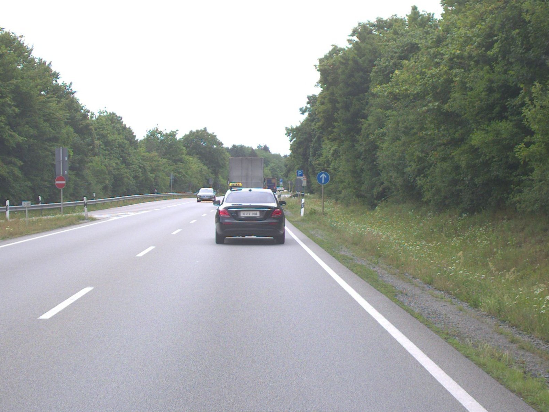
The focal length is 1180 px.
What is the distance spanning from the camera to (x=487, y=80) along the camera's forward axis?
30514 mm

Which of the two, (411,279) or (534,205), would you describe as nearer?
(411,279)

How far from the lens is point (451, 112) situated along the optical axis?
33377mm

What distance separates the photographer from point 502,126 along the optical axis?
28684mm

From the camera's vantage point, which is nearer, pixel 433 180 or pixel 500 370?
pixel 500 370

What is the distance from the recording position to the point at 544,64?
24.3 metres

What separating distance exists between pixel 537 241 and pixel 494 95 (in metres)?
4.51

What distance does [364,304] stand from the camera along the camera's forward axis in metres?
15.4

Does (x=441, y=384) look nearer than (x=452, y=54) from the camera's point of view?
Yes

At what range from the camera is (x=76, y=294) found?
16.6 metres

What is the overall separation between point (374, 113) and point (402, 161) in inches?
550

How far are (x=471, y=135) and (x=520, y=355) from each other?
70.2 feet

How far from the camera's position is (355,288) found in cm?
1778

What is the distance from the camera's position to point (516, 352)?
11379mm

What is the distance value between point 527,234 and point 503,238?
650 millimetres

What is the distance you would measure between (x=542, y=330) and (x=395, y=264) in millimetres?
11282

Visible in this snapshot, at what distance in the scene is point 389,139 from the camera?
54.3 m

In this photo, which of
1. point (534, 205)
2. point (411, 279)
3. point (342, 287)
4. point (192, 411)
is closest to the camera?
point (192, 411)

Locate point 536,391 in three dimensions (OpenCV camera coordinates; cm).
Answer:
(196, 138, 885)

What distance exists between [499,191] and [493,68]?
4.22m

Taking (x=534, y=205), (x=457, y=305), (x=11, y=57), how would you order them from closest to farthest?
1. (x=457, y=305)
2. (x=534, y=205)
3. (x=11, y=57)

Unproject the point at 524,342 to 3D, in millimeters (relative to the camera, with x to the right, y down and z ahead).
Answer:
(2507, 1359, 11846)

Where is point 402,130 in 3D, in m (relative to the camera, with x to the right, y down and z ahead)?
(5.02, -2.91, 46.09)
